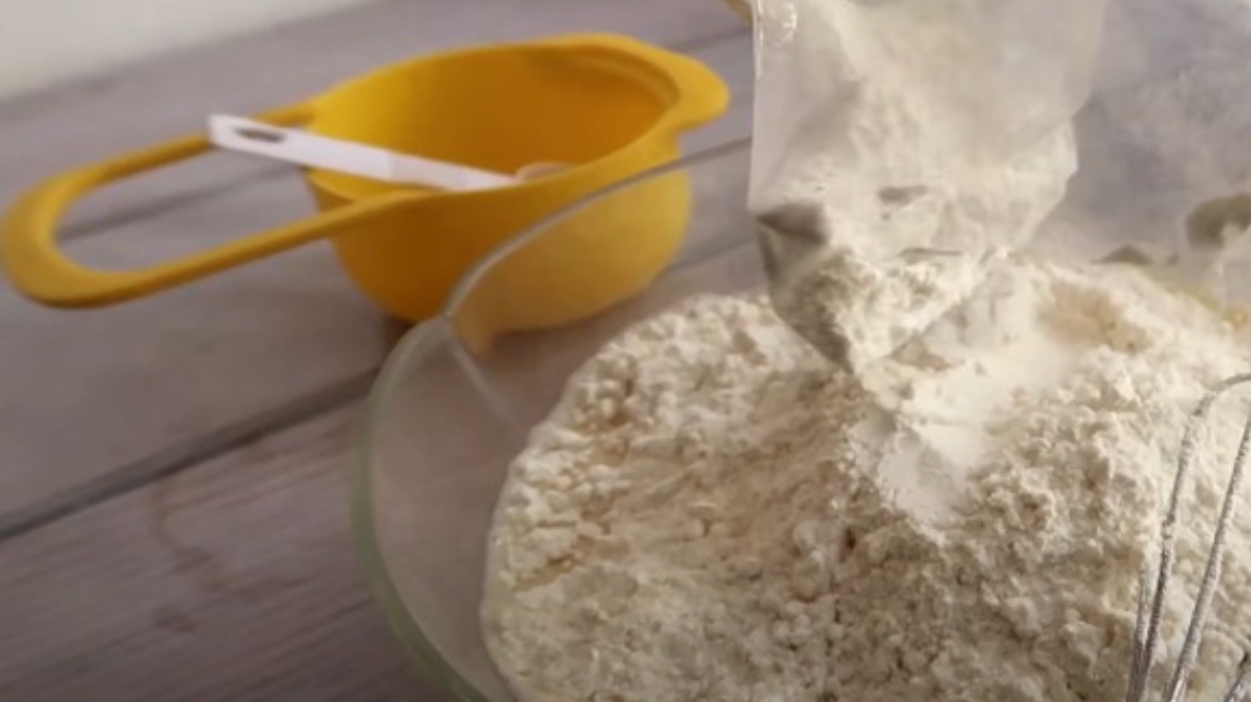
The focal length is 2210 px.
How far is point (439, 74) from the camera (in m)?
0.62
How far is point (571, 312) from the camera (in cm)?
56.8
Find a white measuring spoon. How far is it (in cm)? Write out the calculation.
Position in the image: (359, 158)
Edges: (208, 132), (567, 167)
Size in the image = √((567 − 208)² + (167 − 132)²) = 361 px
True size ≈ 9.5 cm
Distance = focal length × true size ÷ size in the image = 2210 × 9.5 ÷ 361 = 58.2 cm
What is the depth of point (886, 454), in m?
0.48
